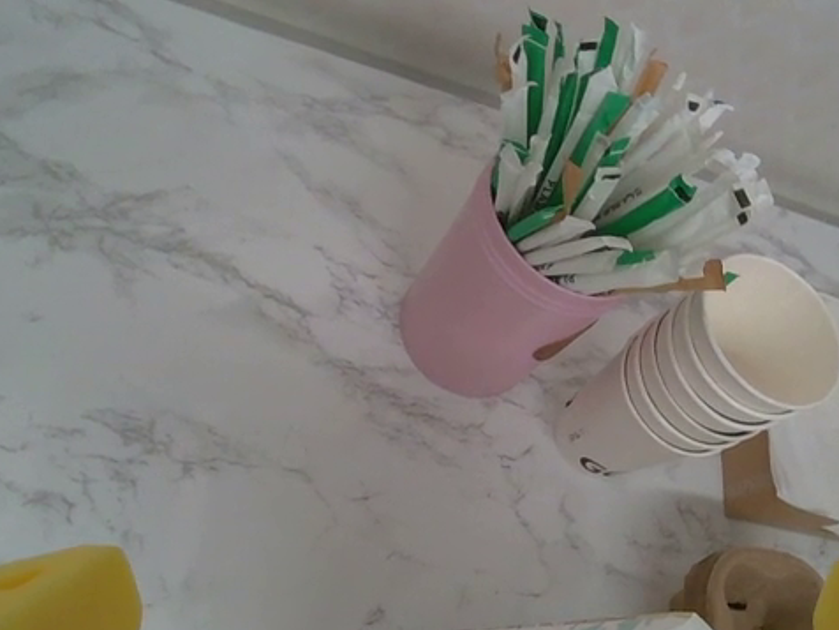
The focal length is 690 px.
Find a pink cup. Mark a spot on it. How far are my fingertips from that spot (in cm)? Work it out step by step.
Where the fingertips would meet: pixel (478, 591), depth ~ 9.5 cm
Pink cup: pixel (483, 316), depth ~ 40.1 cm
Forward = object depth - fingertip depth = 40.1 - 9.5 = 30.6 cm
Right of the fingertips ~ 0.7 cm
Down from the fingertips ~ -6.4 cm
Total distance = sqrt(forward**2 + right**2 + down**2) = sqrt(30.6**2 + 0.7**2 + (-6.4)**2) = 31.3 cm
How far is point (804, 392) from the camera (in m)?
0.355
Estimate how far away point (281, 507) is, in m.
0.413
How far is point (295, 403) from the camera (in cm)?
44.0
